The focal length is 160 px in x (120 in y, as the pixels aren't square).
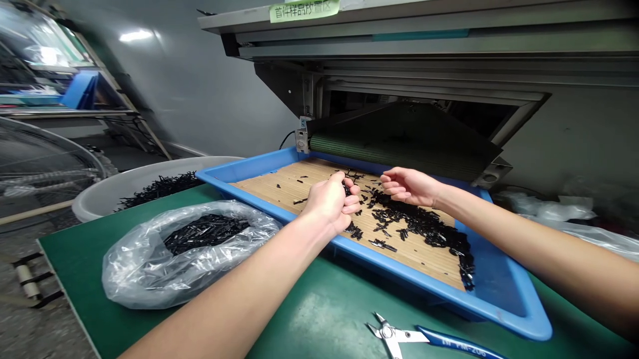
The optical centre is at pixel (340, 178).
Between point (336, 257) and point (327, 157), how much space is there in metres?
0.45

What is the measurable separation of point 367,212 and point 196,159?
3.547ft

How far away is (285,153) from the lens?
20.36 inches

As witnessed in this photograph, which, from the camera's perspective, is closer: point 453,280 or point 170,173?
point 453,280

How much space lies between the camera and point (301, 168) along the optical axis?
1.684 ft

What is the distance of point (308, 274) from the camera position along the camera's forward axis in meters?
0.23

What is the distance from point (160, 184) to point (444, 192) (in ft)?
3.48

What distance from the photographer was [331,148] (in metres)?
0.44

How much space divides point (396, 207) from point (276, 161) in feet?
1.26

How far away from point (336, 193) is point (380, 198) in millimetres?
222

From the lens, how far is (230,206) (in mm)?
270

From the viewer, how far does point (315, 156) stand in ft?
1.99

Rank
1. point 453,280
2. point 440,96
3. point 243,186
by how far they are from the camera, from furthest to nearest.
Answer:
point 440,96 > point 243,186 > point 453,280

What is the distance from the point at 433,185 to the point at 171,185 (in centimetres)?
98.6

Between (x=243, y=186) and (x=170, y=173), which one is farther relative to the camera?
(x=170, y=173)

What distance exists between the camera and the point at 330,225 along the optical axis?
18.7 centimetres

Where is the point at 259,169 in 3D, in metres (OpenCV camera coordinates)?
(-0.229, -0.034, 0.454)

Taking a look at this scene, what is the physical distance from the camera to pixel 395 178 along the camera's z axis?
13.33 inches

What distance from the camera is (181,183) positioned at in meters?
0.71

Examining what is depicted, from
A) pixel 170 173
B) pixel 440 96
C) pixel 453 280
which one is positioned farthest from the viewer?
pixel 170 173

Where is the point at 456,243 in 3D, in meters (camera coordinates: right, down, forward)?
(0.209, 0.153, 0.287)

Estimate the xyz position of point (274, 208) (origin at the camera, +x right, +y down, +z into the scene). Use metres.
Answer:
(-0.102, 0.062, 0.251)
